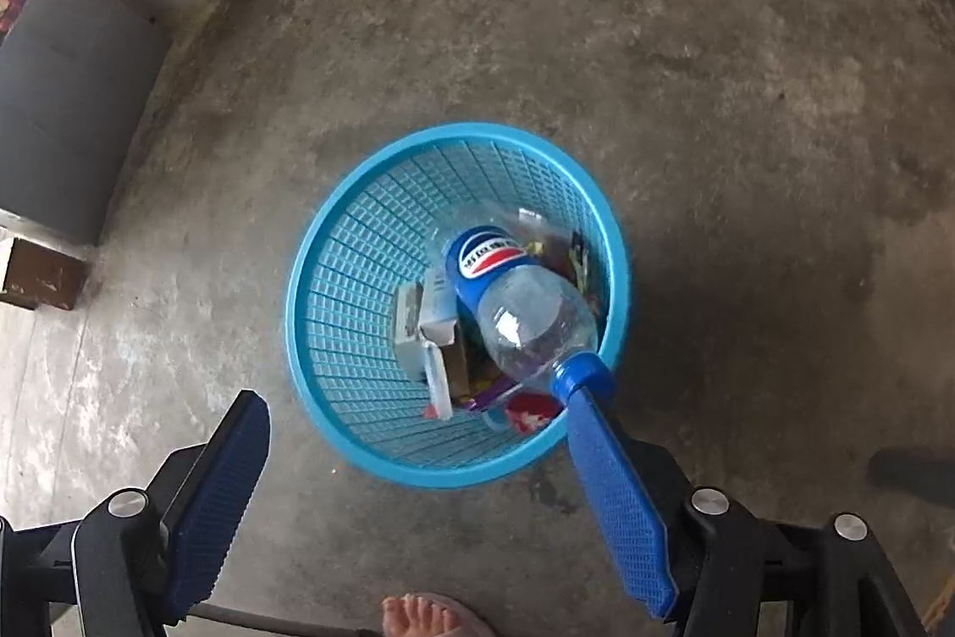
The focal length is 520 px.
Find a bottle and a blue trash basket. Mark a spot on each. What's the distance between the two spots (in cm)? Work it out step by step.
Bottle: pixel (535, 321), depth ~ 31.3 cm
Blue trash basket: pixel (366, 241), depth ~ 43.2 cm
Gap in the image plane ~ 12.9 cm
Depth gap = 43.2 - 31.3 = 11.9 cm
Total distance = sqrt(gap in the image plane**2 + depth gap**2) = sqrt(12.9**2 + 11.9**2) = 17.6 cm
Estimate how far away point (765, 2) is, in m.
0.484
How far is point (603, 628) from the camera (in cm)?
39.6
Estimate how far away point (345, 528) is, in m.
0.546
